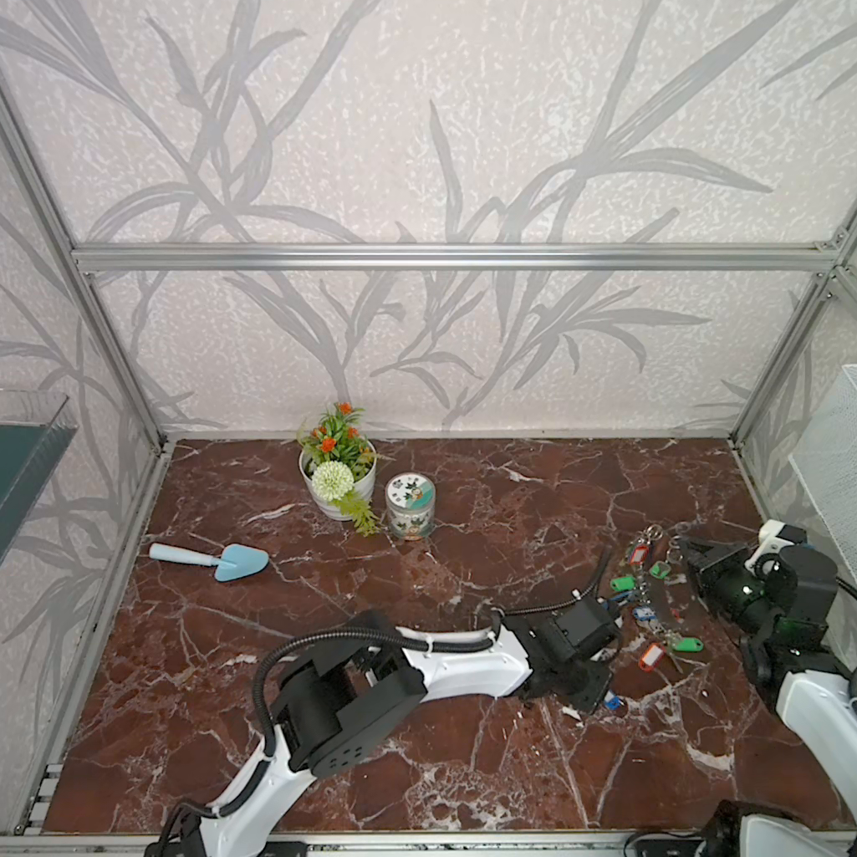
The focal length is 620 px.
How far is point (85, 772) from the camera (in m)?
0.837
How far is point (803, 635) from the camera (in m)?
0.658
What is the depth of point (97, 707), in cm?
89.3
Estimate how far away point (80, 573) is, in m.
1.034
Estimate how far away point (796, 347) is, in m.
1.085
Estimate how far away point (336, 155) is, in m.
0.880
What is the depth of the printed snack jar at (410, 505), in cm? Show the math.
Physical span ≈ 11.3 cm
Endpoints: (410, 472), (410, 538)
Apparent span = 538 - 472 = 66 px
Depth = focal length · physical span / apparent span = 620 · 11.3 / 66 = 106.2 cm
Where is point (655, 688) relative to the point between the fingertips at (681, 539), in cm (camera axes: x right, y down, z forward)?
-1.6, 22.5, 5.4
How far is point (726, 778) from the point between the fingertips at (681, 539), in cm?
32.5
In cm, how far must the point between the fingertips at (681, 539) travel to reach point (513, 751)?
37.5
